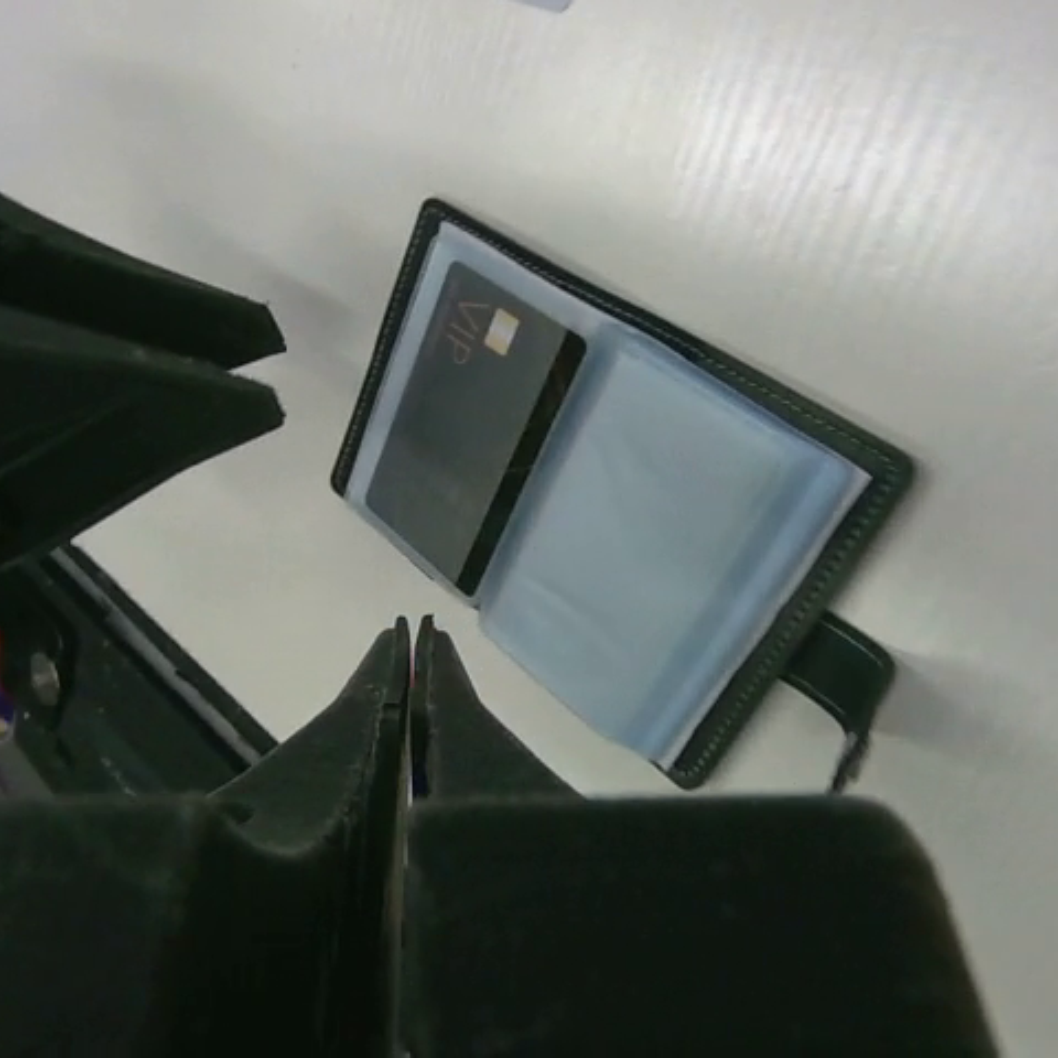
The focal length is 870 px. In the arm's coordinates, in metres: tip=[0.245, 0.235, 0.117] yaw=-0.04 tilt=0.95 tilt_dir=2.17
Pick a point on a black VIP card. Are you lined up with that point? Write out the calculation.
Black VIP card: at (497, 364)
Where the gripper would land if lowered vertically: (658, 567)
Offset right in the picture ~ -0.051 m
Offset up in the picture ~ 0.052 m
Picture right, in the arm's axes = (cos(yaw), sin(yaw)) = (cos(-0.04), sin(-0.04)) = (0.999, -0.040)
Picture up, in the arm's axes = (-sin(yaw), cos(yaw)) = (0.040, 0.999)
Move = offset right * picture right + offset up * picture up = -0.051 * (0.999, -0.040) + 0.052 * (0.040, 0.999) = (-0.049, 0.054) m
Target = tip + move = (0.245, 0.235) + (-0.049, 0.054) = (0.196, 0.289) m
Length of the move = sqrt((-0.049)**2 + 0.054**2) = 0.073 m
Lined up (within 0.02 m)? 0.073 >= 0.02, so no
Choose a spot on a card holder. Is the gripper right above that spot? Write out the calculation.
Card holder: at (649, 516)
Where the gripper would land if lowered vertically: (658, 567)
Offset right in the picture ~ -0.003 m
Offset up in the picture ~ 0.013 m
Picture right, in the arm's axes = (cos(yaw), sin(yaw)) = (cos(-0.04), sin(-0.04)) = (0.999, -0.040)
Picture up, in the arm's axes = (-sin(yaw), cos(yaw)) = (0.040, 0.999)
Move = offset right * picture right + offset up * picture up = -0.003 * (0.999, -0.040) + 0.013 * (0.040, 0.999) = (-0.002, 0.013) m
Target = tip + move = (0.245, 0.235) + (-0.002, 0.013) = (0.243, 0.248) m
Length of the move = sqrt((-0.002)**2 + 0.013**2) = 0.013 m
Lined up (within 0.02 m)? 0.013 < 0.02, so yes
